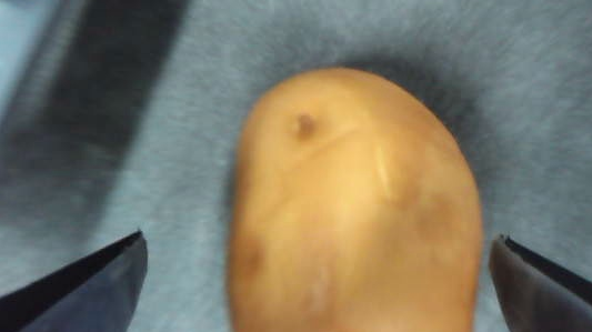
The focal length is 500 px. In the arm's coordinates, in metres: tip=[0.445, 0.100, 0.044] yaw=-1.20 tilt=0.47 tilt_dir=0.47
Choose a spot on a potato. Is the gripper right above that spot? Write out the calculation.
Potato: pixel (357, 231)
Going straight down, the gripper lands at: (327, 245)
Gap right in the image ≈ 0.008 m
Gap up in the image ≈ 0.006 m
Image right, in the arm's axes = (cos(yaw), sin(yaw)) = (cos(-1.20), sin(-1.20)) = (0.362, -0.932)
Image up, in the arm's axes = (-sin(yaw), cos(yaw)) = (0.932, 0.362)
Move = gap right * image right + gap up * image up = 0.008 * (0.362, -0.932) + 0.006 * (0.932, 0.362) = (0.008, -0.005) m
Goal = tip + move = (0.445, 0.100) + (0.008, -0.005) = (0.453, 0.095) m
Distance to move = sqrt(0.008^2 + (-0.005)^2) = 0.009 m
Lined up (within 0.02 m)? 0.009 < 0.02, so yes
